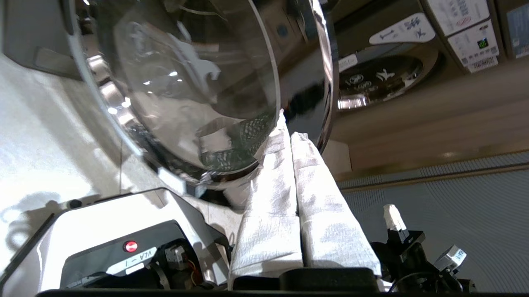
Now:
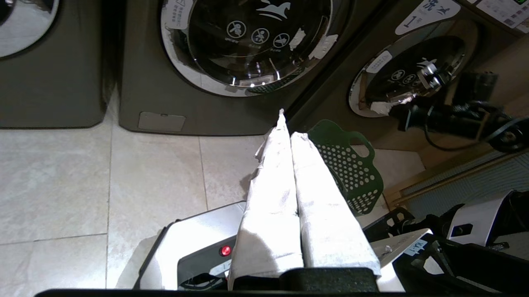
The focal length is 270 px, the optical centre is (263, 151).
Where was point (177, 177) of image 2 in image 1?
[87, 137]
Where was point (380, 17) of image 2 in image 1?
[359, 19]
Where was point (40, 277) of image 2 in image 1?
out of view
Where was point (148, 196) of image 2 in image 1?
[41, 157]
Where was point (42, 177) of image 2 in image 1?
out of view
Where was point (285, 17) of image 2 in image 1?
out of view
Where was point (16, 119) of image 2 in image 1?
out of view
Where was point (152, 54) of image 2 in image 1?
out of view
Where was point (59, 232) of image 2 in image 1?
out of view
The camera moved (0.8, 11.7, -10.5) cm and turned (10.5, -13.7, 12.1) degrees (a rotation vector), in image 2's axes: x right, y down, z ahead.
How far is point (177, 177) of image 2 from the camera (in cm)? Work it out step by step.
Same point in image 1: (87, 137)
Lens distortion: small
With the camera's turn undone = (87, 137) rotated by (-10.5, 13.7, -12.1) degrees = (171, 213)
Parallax in y = 213 - 177 = 36 px
Pixels from centre = 213 - 151 = 62 px
Depth = (focal length × move down - pixels from centre × move ahead) / parallax = (270 × 11.7 - 62 × (-10.5)) / 36 = (3159 - (-651)) / 36 = 3810 / 36 = 105.8 cm
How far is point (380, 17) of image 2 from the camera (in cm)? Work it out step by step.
Same point in image 1: (359, 19)
Lens distortion: small
With the camera's turn undone = (359, 19) rotated by (-10.5, 13.7, -12.1) degrees = (401, 41)
Parallax in y = 41 - 17 = 24 px
Pixels from centre = 41 - 151 = -110 px
Depth = (focal length × move down - pixels from centre × move ahead) / parallax = (270 × 11.7 - (-110) × (-10.5)) / 24 = (3159 - 1155) / 24 = 2004 / 24 = 83.5 cm
